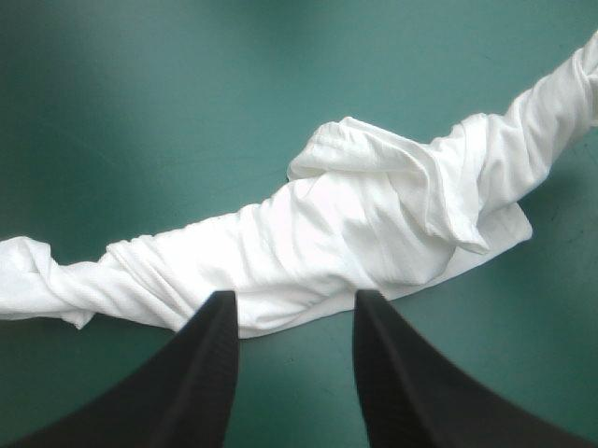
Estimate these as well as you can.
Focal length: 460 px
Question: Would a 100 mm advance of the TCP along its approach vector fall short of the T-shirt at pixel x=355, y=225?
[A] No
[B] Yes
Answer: B

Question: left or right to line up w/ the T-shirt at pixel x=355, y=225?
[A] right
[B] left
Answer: A

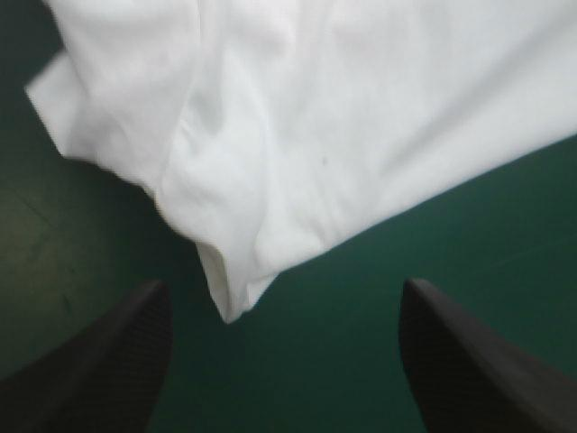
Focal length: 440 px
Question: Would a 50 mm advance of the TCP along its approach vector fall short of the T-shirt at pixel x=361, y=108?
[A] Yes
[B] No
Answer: A

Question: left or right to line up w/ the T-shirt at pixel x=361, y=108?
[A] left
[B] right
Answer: B

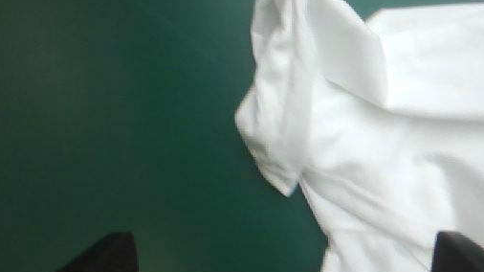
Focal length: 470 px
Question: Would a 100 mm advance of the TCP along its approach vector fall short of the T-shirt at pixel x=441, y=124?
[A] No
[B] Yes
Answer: B

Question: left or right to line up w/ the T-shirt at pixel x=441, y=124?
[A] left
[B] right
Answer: B

